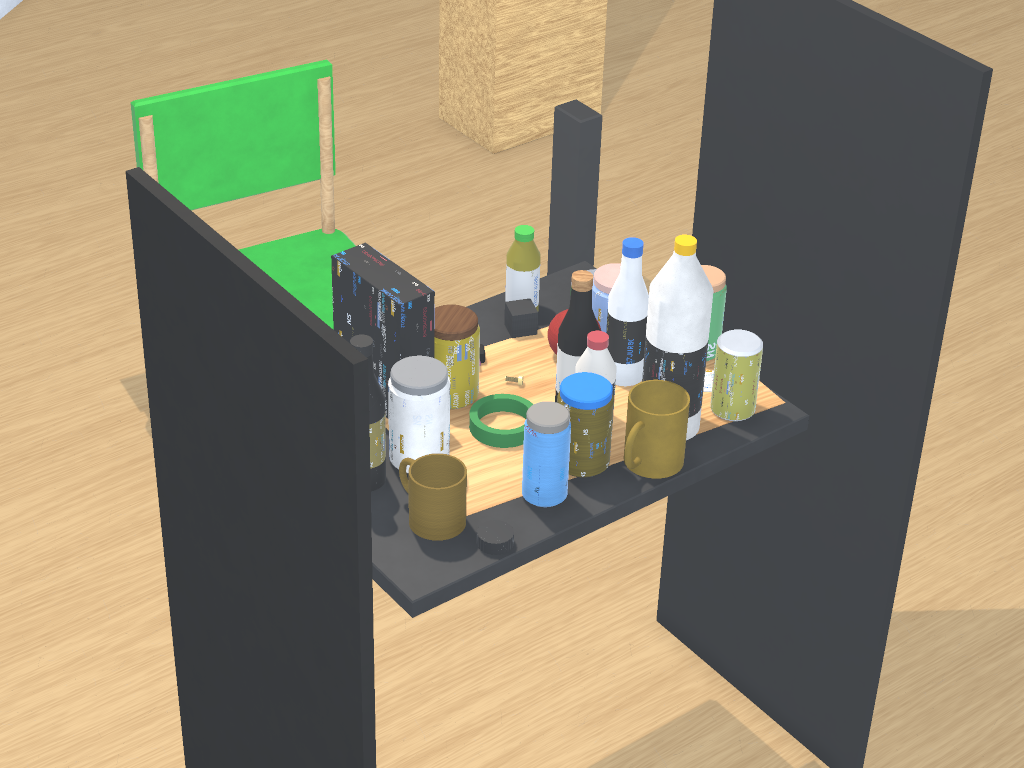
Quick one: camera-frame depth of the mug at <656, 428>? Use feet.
about 8.8 ft

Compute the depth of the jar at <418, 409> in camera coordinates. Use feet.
about 8.7 ft

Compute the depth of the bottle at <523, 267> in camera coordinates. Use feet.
about 9.8 ft

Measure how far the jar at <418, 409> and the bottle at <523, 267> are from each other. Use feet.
about 1.4 ft

